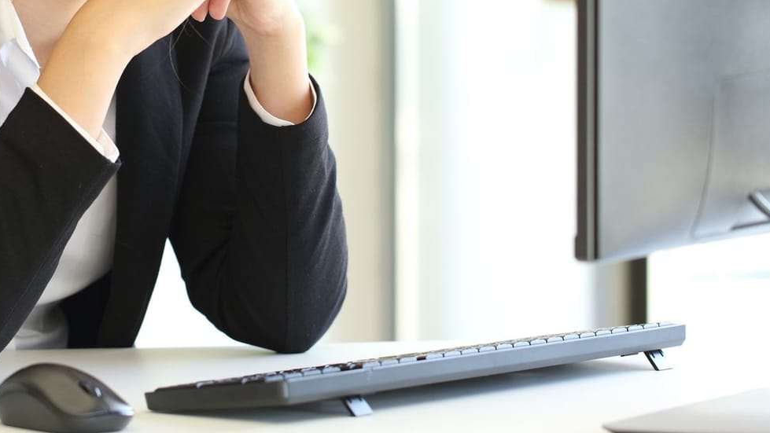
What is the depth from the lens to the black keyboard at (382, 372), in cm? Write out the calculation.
Edge pixels: (151, 410), (683, 342)
True size parallel to the image plane ≈ 32.7 cm
Size in the image = √((683 − 151)² + (410 − 342)²) = 536 px
Focal length ≈ 3630 px
Depth = focal length × true size ÷ size in the image = 3630 × 32.7 ÷ 536 = 221.5 cm
